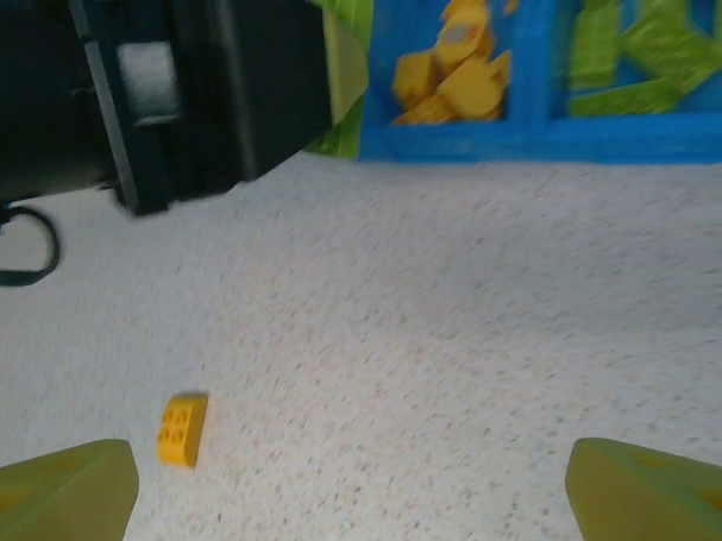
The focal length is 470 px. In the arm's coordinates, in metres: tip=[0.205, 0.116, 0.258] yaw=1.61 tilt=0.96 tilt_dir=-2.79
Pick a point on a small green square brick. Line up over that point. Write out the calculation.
Small green square brick: pixel (670, 50)
Where the gripper would land: (509, 490)
Offset right in the image ≈ 0.159 m
Offset up in the image ≈ 0.286 m
Image right, in the arm's axes = (cos(yaw), sin(yaw)) = (cos(1.61), sin(1.61)) = (-0.039, 0.999)
Image up, in the arm's axes = (-sin(yaw), cos(yaw)) = (-0.999, -0.039)
Move = offset right · image right + offset up · image up = 0.159 · (-0.039, 0.999) + 0.286 · (-0.999, -0.039) = (-0.292, 0.148) m
New position = tip + move = (0.205, 0.116) + (-0.292, 0.148) = (-0.087, 0.264) m
Length of the move = √((-0.292)² + 0.148²) = 0.327 m
Already lined up (within 0.02 m)? 0.327 ≥ 0.02, so no
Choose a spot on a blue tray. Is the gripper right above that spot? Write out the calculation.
Blue tray: pixel (535, 130)
Where the gripper would land: (509, 490)
Offset right in the image ≈ 0.060 m
Offset up in the image ≈ 0.224 m
Image right, in the arm's axes = (cos(yaw), sin(yaw)) = (cos(1.61), sin(1.61)) = (-0.039, 0.999)
Image up, in the arm's axes = (-sin(yaw), cos(yaw)) = (-0.999, -0.039)
Move = offset right · image right + offset up · image up = 0.060 · (-0.039, 0.999) + 0.224 · (-0.999, -0.039) = (-0.226, 0.051) m
New position = tip + move = (0.205, 0.116) + (-0.226, 0.051) = (-0.021, 0.167) m
Length of the move = √((-0.226)² + 0.051²) = 0.232 m
Lined up (within 0.02 m)? 0.232 ≥ 0.02, so no
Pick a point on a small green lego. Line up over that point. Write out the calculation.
Small green lego: pixel (654, 95)
Where the gripper would land: (509, 490)
Offset right in the image ≈ 0.142 m
Offset up in the image ≈ 0.254 m
Image right, in the arm's axes = (cos(yaw), sin(yaw)) = (cos(1.61), sin(1.61)) = (-0.039, 0.999)
Image up, in the arm's axes = (-sin(yaw), cos(yaw)) = (-0.999, -0.039)
Move = offset right · image right + offset up · image up = 0.142 · (-0.039, 0.999) + 0.254 · (-0.999, -0.039) = (-0.259, 0.132) m
New position = tip + move = (0.205, 0.116) + (-0.259, 0.132) = (-0.054, 0.248) m
Length of the move = √((-0.259)² + 0.132²) = 0.291 m
Already lined up (within 0.02 m)? 0.291 ≥ 0.02, so no
